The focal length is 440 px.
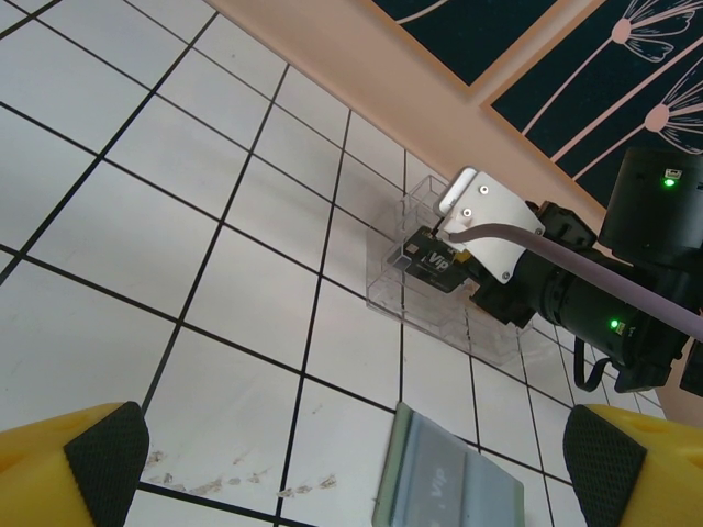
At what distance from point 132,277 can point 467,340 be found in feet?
1.136

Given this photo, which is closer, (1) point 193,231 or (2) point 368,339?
(1) point 193,231

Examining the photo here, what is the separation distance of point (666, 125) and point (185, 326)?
690 millimetres

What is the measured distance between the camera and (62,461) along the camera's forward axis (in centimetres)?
6.9

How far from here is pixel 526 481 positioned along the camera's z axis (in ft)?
1.405

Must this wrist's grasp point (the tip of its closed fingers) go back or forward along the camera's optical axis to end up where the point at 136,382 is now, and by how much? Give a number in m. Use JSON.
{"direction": "forward", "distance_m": 0.164}

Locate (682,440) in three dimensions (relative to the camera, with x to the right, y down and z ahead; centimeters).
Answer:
(5.6, 3.0, 7.3)

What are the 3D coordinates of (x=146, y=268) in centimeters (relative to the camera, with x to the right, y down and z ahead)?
(-14.0, 0.2, 29.8)

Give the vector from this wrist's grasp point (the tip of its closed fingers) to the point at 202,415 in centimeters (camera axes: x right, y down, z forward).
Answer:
(-9.4, 6.0, 17.8)

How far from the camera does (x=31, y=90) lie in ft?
1.024

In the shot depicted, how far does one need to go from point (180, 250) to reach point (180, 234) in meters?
0.015

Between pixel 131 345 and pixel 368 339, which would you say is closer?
pixel 131 345

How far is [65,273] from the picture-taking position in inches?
10.37

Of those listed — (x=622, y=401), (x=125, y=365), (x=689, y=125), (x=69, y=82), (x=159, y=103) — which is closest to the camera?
(x=125, y=365)

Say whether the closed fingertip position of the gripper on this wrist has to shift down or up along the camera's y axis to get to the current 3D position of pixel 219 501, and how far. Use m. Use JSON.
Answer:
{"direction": "down", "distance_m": 0.104}

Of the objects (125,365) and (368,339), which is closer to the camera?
(125,365)

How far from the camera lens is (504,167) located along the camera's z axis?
0.682 metres

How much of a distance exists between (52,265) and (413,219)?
28.6 centimetres

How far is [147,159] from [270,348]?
179mm

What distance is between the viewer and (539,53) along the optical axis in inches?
21.86

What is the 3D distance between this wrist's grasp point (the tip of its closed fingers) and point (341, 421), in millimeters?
254

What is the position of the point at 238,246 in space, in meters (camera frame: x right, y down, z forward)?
(-0.091, -0.016, 0.357)

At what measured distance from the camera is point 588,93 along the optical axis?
23.16 inches

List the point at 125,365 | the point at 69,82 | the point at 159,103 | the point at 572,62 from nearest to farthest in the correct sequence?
the point at 125,365 < the point at 69,82 < the point at 159,103 < the point at 572,62

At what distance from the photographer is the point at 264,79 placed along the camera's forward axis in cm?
50.1

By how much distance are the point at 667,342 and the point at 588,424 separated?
8.23 inches

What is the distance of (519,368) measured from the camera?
1.719 feet
